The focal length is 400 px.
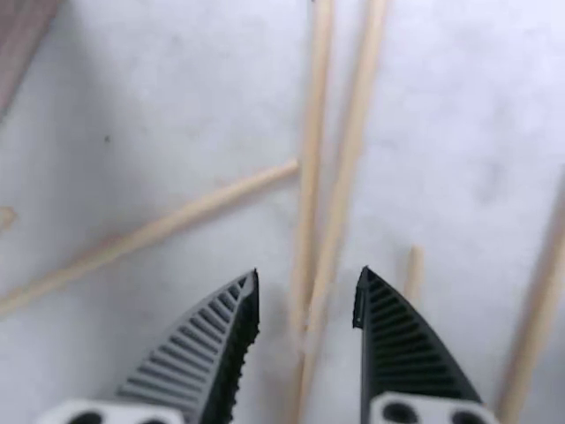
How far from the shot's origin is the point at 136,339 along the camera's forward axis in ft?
0.492

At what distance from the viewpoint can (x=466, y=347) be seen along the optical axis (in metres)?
0.134

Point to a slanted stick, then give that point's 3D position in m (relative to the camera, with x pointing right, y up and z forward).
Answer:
(150, 231), at (-0.046, -0.007, 0.139)

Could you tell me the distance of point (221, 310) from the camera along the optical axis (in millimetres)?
108

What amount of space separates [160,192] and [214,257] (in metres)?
0.029

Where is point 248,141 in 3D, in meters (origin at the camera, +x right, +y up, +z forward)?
(-0.011, 0.023, 0.128)

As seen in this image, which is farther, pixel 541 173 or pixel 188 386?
pixel 541 173

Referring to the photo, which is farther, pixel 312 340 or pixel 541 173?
pixel 312 340

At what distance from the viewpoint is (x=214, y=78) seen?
125mm

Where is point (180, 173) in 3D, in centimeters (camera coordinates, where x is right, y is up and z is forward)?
(-3.4, 1.3, 13.3)

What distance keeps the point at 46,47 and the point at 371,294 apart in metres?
0.128

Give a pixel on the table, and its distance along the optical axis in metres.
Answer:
(132, 97), 0.129 metres

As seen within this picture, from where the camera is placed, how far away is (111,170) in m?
0.136

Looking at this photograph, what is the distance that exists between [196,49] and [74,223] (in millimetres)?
74

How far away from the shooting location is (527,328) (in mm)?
130

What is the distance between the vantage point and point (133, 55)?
12.6 cm

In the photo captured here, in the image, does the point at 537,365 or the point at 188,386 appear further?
the point at 537,365

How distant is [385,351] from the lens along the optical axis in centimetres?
9.2

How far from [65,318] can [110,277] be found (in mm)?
27
